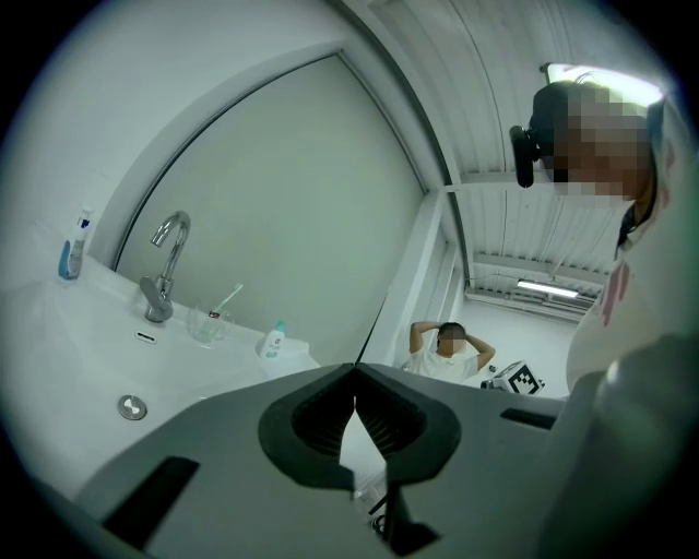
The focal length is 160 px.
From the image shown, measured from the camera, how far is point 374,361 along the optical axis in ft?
3.998

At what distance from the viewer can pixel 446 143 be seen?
1140 mm

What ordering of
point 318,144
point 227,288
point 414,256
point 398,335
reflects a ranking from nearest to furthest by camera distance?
point 227,288
point 318,144
point 398,335
point 414,256

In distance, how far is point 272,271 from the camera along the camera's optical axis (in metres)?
0.697

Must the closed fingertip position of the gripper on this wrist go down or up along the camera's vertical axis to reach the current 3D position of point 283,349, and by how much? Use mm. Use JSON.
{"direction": "down", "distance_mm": 191}

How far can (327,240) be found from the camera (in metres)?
0.880

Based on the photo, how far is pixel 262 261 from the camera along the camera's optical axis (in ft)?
2.162

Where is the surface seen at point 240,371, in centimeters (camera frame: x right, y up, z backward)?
(-26.9, -22.5, -32.9)

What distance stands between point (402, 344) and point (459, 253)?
2115 mm

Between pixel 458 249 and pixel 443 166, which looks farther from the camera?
pixel 458 249

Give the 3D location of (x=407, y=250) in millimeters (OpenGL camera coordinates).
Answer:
(536, 276, -1488)

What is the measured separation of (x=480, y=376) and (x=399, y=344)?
3213 mm

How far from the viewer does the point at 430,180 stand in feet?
5.021

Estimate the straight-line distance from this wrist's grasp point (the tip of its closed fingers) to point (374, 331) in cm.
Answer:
129.4

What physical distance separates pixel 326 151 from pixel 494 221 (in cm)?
242.6

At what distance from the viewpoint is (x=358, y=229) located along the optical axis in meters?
1.035

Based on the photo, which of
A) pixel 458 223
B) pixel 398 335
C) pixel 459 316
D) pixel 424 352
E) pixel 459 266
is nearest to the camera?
pixel 424 352

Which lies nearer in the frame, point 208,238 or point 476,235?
point 208,238

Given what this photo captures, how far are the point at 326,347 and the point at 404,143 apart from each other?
1.833 metres

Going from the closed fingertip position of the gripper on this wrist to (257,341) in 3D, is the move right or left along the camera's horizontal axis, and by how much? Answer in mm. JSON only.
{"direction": "left", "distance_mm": 312}

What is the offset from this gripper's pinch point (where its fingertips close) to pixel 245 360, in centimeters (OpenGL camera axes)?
(-29.2, -16.5, -26.4)

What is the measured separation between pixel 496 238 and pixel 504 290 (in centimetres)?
204.4

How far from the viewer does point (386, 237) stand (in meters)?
1.258

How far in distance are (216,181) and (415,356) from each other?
1.502m

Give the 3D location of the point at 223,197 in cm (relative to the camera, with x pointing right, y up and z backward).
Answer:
(-48.6, 31.7, -49.8)

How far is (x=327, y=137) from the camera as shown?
0.746m

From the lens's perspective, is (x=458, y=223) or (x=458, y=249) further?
(x=458, y=249)
